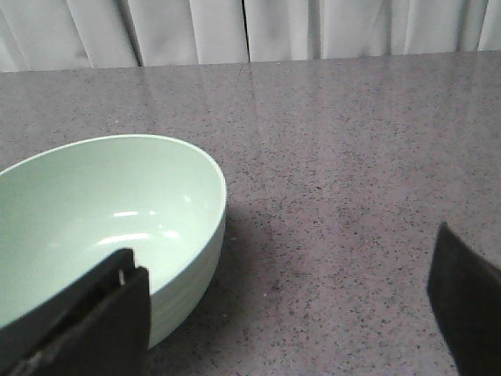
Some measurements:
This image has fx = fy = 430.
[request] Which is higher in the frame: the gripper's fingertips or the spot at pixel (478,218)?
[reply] The spot at pixel (478,218) is higher in the frame.
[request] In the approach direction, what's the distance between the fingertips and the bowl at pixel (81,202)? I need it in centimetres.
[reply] Roughly 24.4 centimetres.
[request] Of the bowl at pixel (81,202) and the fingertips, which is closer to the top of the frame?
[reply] The bowl at pixel (81,202) is nearer the top of the frame than the fingertips.
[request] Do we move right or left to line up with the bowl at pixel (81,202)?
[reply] Confirmed: left.
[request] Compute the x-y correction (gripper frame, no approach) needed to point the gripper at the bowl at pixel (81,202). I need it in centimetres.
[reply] It's 17.7 centimetres to the left and 9.9 centimetres down in the gripper's frame.
